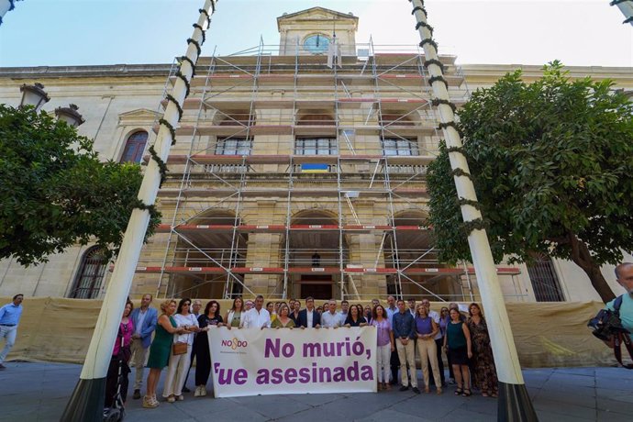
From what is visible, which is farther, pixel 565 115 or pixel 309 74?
pixel 309 74

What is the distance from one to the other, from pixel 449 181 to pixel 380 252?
5.27 m

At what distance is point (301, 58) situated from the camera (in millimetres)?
15859

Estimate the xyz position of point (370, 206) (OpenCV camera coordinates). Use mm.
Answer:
(2180, -168, 12234)

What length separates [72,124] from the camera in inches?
274

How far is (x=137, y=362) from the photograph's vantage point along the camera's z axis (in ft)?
17.0

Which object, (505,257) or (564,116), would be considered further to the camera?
(505,257)

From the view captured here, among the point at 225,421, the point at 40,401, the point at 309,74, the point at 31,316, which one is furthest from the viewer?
the point at 309,74

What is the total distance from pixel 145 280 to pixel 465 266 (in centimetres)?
1134

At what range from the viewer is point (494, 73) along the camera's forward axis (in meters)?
16.1

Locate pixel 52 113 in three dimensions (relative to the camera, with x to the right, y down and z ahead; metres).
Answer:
(-13.48, -4.99, 15.39)

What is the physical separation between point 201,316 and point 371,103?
39.7ft

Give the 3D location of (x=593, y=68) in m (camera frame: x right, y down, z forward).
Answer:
(15.24, -7.86, 16.59)

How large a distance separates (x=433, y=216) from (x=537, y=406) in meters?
3.68

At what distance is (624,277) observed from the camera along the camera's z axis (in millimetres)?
2797

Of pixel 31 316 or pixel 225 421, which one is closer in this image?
pixel 225 421

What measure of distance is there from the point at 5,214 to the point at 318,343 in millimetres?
5982

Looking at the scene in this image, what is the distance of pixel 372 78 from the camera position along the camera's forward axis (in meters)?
14.6

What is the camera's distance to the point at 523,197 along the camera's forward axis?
5.17 m

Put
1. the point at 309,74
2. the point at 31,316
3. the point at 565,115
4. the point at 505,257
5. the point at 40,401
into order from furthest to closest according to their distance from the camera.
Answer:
1. the point at 309,74
2. the point at 505,257
3. the point at 31,316
4. the point at 565,115
5. the point at 40,401

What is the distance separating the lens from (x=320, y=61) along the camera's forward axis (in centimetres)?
1606

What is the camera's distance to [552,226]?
5473mm

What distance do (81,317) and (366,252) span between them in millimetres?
9323
